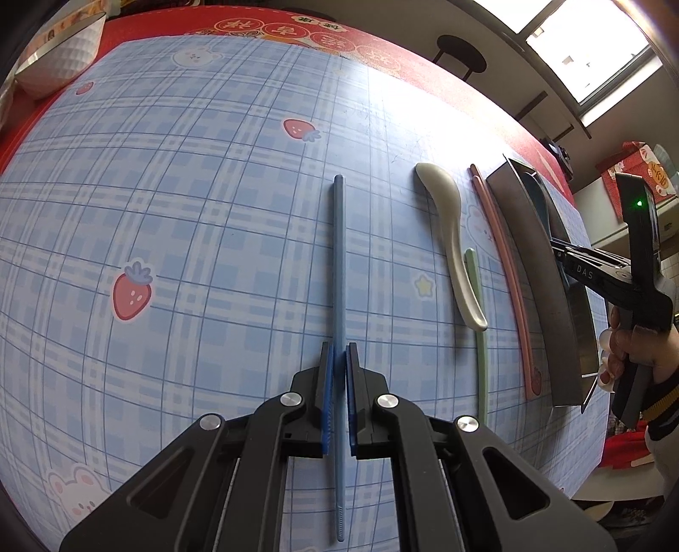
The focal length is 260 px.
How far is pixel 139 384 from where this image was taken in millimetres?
92

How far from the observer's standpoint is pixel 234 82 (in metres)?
0.169

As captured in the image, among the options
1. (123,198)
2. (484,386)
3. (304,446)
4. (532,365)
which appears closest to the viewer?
(304,446)

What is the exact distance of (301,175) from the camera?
159 mm

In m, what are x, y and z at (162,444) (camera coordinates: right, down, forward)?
(-0.084, 0.078, 0.087)

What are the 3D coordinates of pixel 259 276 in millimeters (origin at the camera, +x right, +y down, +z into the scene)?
(-40, -3, 130)

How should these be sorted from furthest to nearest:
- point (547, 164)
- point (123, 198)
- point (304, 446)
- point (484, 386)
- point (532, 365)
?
point (547, 164)
point (532, 365)
point (484, 386)
point (123, 198)
point (304, 446)

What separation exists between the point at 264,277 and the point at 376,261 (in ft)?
0.223

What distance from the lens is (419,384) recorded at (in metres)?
0.143

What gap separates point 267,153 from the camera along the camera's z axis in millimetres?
156

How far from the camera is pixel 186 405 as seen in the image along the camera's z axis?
9.9 cm

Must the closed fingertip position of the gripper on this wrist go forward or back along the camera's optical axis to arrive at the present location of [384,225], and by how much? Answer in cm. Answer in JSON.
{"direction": "forward", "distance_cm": 3.8}

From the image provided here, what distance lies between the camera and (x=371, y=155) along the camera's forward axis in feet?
0.616

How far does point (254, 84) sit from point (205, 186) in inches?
4.98

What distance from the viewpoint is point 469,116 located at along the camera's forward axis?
12.08 inches

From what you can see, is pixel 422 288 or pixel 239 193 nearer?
pixel 239 193

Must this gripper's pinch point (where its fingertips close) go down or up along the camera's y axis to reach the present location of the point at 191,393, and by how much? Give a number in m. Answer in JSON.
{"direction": "down", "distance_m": 0.018}

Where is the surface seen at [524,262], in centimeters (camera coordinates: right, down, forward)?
(19.5, -2.1, 22.2)

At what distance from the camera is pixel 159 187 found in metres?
0.123

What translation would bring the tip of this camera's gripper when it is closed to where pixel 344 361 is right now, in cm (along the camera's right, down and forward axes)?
(0.4, 0.4, -0.7)

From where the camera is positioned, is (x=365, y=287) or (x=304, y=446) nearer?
(x=304, y=446)

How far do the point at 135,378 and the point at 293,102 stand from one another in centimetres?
22.6

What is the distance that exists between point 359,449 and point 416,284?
0.387 ft

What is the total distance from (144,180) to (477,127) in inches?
16.22

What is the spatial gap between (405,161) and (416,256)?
0.297 feet

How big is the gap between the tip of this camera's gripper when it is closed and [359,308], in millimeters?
28

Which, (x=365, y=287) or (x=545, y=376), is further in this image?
(x=545, y=376)
